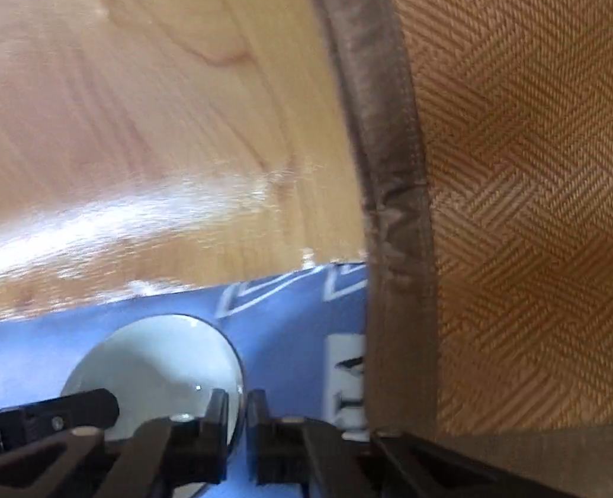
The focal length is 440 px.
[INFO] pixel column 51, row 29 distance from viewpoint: 22 cm.
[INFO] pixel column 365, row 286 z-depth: 23 cm.
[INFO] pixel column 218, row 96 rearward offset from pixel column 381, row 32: 6 cm.
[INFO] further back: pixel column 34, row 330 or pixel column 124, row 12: Pixel column 34, row 330.
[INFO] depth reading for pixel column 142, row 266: 31 cm.
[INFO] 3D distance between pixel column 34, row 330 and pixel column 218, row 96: 23 cm.
